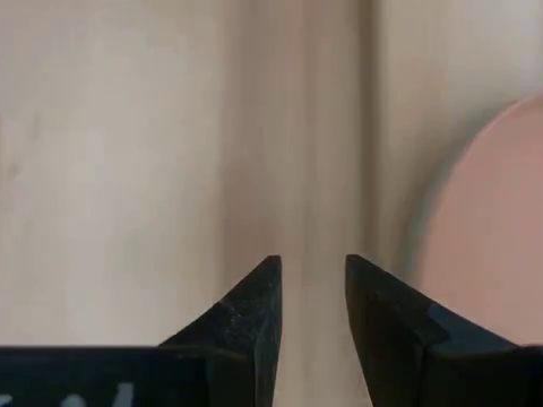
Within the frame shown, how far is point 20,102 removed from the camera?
184 millimetres

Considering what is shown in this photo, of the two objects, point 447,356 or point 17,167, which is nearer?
point 447,356

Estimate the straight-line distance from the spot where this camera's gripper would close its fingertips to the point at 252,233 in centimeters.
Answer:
9.9

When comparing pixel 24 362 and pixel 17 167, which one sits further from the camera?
pixel 17 167

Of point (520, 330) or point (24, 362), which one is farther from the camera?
point (520, 330)

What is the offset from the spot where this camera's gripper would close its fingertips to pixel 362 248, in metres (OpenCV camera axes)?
(0.040, 0.007, 0.107)

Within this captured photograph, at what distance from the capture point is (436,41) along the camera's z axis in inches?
6.88

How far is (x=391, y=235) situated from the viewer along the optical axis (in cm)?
17.1

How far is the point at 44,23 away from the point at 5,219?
10.0 cm

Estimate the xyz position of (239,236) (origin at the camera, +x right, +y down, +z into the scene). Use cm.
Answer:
(-1.8, 1.8, 20.3)

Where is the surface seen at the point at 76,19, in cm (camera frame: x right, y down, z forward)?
(-9.9, -9.4, 18.8)

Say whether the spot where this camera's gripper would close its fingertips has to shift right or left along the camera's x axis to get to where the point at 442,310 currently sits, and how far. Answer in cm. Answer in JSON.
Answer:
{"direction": "right", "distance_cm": 1.8}

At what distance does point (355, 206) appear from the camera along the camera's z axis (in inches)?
8.46

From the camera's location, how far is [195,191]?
0.652ft

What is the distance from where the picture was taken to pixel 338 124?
21.3 centimetres

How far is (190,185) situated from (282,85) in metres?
0.076

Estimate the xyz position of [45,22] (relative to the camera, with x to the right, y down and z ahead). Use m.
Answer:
(-0.113, -0.091, 0.186)

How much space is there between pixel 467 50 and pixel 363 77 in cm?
5.7

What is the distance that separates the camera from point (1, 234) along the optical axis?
183 mm

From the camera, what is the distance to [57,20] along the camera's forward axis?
0.187m

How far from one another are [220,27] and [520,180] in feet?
0.591

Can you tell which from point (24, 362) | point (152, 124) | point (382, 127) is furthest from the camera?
point (152, 124)

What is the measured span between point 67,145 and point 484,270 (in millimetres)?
222

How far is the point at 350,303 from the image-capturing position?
96 mm

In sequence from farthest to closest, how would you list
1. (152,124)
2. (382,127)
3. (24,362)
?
(152,124) → (382,127) → (24,362)

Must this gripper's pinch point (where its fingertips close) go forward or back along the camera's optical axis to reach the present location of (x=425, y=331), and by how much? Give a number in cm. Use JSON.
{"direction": "back", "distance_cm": 4.8}

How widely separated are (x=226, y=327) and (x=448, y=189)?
0.149 metres
